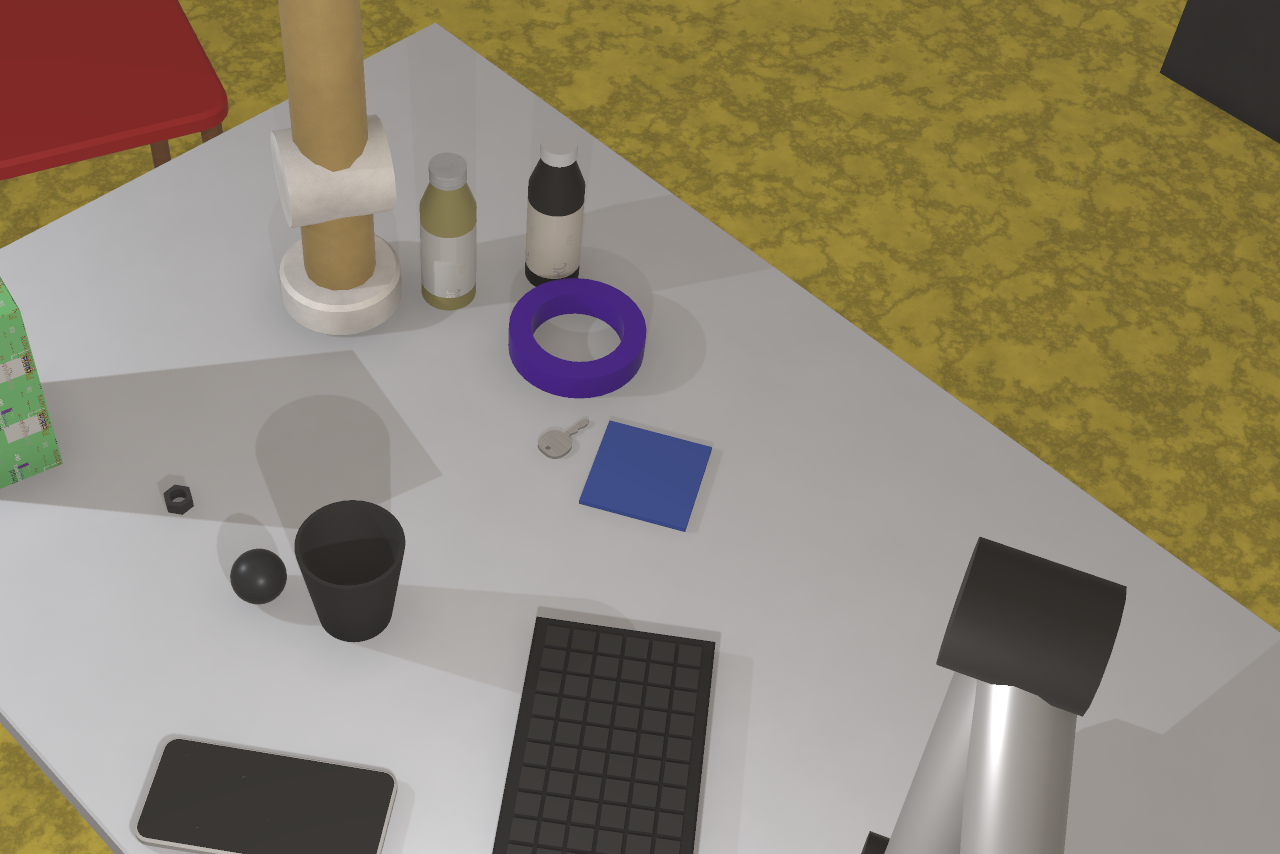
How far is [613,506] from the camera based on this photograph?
1.328 metres

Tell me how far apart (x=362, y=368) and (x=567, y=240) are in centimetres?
19.8

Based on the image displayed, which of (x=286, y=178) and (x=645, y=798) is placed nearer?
(x=645, y=798)

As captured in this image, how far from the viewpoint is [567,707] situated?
119.8cm

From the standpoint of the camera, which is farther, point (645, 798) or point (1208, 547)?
point (1208, 547)

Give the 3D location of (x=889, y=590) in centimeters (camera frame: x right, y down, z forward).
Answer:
(18.7, 12.3, 130.4)

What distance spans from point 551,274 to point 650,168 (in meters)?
1.473

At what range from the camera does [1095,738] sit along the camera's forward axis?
1235mm

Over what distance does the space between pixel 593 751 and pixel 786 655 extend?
6.66 inches

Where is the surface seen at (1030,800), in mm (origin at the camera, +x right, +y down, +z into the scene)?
(192, 183, 854)

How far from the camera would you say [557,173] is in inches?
54.54

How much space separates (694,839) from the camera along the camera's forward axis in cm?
114.7

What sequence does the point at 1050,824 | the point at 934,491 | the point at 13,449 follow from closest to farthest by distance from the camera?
the point at 1050,824 → the point at 13,449 → the point at 934,491

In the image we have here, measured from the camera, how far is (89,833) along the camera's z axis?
2.063 metres

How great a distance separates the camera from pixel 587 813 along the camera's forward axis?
1.147 m

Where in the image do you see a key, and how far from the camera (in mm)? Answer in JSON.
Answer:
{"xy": [559, 441], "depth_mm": 1367}

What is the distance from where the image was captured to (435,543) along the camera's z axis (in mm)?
1298

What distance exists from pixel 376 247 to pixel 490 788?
0.492 m

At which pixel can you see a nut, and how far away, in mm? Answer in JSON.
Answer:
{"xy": [175, 494], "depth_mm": 1303}
